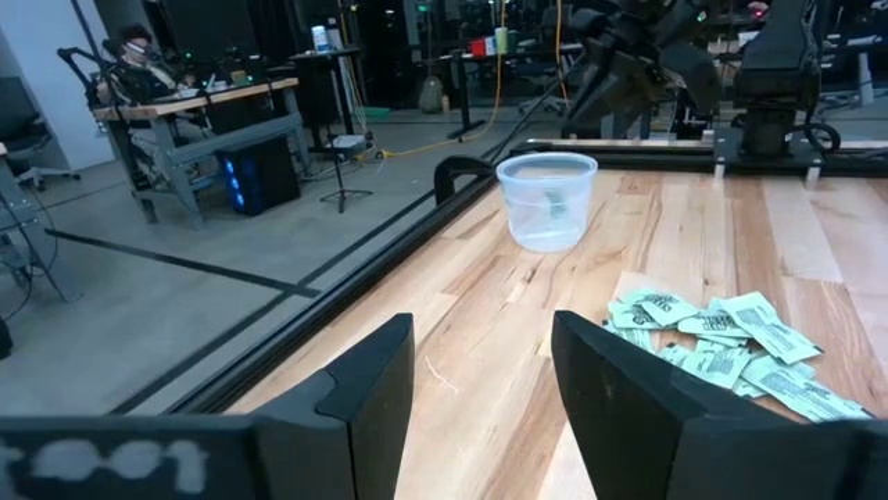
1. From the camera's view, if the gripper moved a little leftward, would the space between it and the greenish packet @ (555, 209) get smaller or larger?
larger
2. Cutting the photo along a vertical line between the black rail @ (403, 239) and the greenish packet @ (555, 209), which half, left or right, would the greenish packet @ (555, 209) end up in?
right
